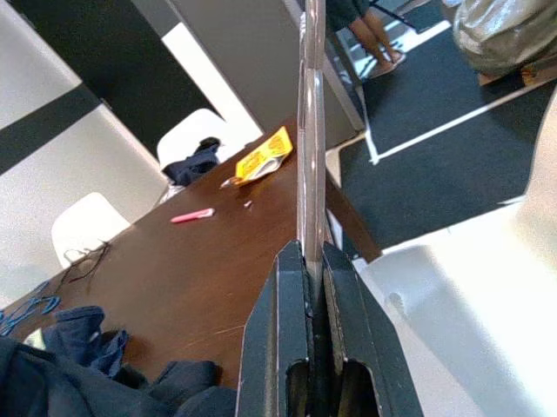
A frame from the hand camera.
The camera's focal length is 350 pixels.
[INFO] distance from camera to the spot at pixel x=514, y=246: 54.7 centimeters
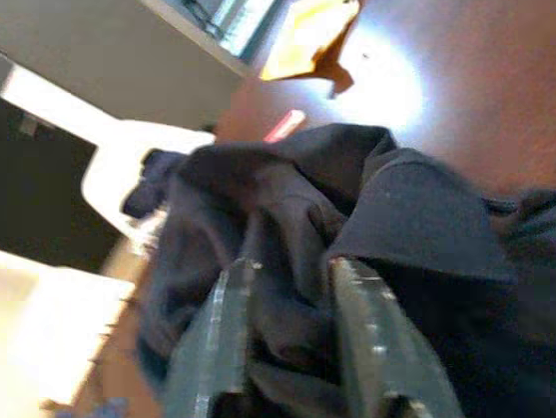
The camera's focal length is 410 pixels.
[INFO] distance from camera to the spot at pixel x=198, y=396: 6.3 centimeters
